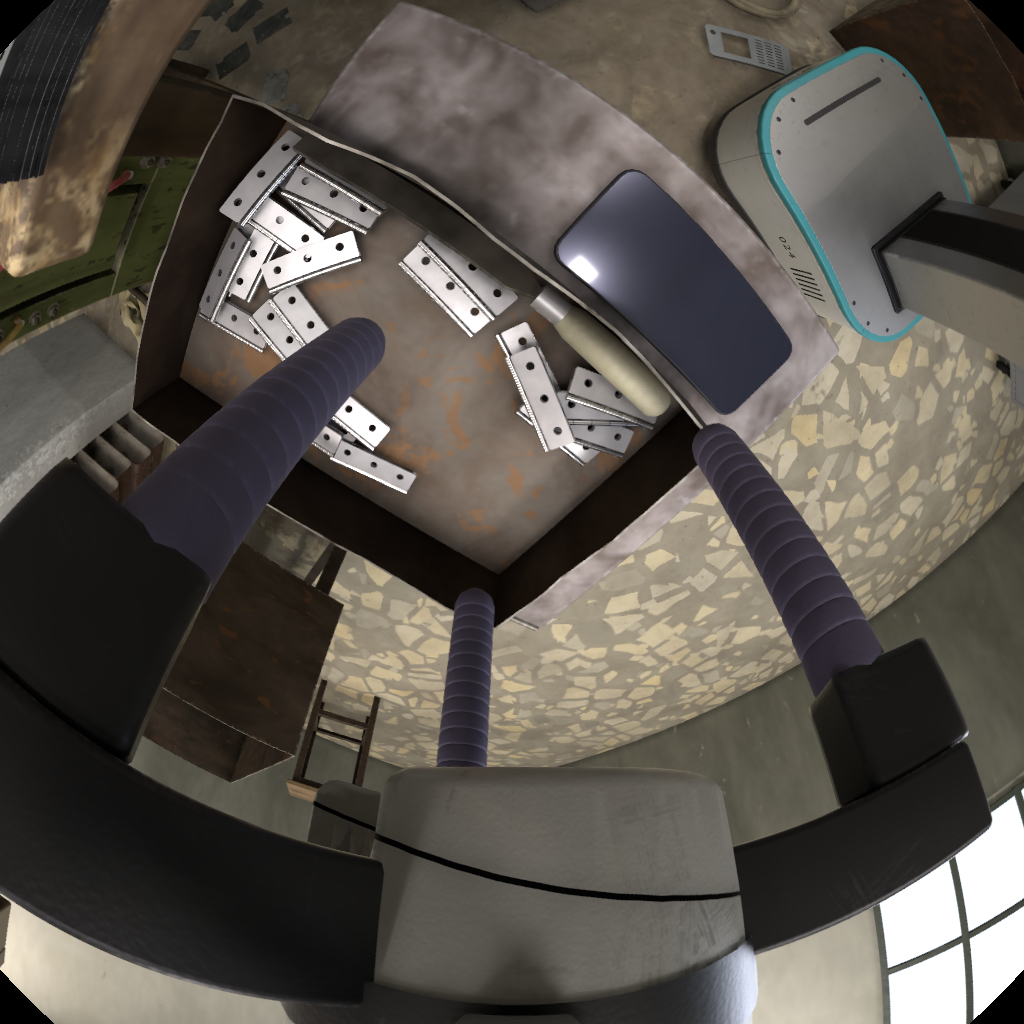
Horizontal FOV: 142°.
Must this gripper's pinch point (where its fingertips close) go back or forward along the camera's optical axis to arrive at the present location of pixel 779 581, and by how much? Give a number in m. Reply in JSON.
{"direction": "back", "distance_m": 0.064}

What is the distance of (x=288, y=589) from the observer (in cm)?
67.0

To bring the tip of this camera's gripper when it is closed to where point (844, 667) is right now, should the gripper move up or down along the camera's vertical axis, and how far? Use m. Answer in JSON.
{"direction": "down", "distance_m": 0.042}

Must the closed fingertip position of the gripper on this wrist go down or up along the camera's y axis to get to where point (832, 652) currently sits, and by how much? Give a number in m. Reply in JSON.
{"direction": "down", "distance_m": 0.040}

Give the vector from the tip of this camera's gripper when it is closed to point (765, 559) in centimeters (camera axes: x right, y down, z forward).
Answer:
(5.6, 2.5, -5.8)

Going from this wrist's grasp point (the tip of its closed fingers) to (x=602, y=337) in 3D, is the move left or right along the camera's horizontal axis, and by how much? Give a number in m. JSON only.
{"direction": "right", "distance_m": 0.042}

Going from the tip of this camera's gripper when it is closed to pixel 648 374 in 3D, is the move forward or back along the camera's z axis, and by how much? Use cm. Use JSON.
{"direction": "forward", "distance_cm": 5.8}

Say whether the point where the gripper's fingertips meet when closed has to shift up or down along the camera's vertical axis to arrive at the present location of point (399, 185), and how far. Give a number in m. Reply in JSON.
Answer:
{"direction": "up", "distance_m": 0.143}

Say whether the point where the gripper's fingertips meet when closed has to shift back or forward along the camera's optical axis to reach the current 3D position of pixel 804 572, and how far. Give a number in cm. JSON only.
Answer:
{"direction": "back", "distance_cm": 6.9}

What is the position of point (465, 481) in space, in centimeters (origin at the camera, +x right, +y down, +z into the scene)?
(-3.0, -2.0, 26.9)

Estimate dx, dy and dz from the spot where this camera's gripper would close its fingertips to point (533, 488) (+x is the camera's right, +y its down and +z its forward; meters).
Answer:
(0.011, -0.001, 0.131)

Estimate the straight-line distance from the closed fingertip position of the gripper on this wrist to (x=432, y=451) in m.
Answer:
0.129

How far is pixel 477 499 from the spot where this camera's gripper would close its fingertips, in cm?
14.0

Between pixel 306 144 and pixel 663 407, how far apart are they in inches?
9.29

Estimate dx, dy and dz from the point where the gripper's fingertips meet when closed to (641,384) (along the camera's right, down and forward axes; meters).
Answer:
(0.064, -0.051, 0.058)

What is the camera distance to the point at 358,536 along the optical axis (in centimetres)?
25.0

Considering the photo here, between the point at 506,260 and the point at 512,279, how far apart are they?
0.010 m

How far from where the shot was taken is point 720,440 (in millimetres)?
112

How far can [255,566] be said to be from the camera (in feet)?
2.111
